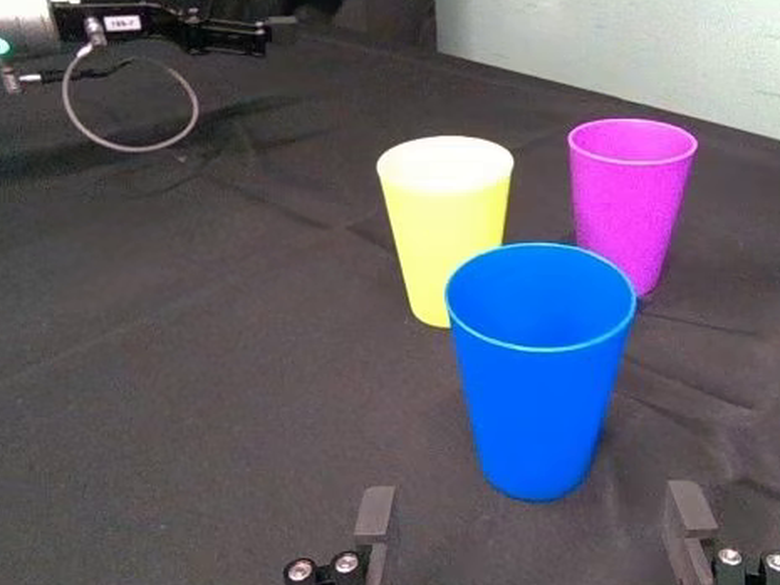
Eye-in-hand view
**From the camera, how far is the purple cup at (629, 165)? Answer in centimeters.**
30.6 cm, roughly.

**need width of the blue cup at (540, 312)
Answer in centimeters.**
roughly 5.2 cm

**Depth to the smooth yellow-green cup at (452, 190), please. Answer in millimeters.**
That's 284 mm.

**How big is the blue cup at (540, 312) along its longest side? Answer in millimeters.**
Somewhere around 96 mm.

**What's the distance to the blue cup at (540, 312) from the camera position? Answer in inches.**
The camera is 10.4 in from the blue cup at (540, 312).

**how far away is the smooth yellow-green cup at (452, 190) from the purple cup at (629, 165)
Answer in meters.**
approx 0.086 m

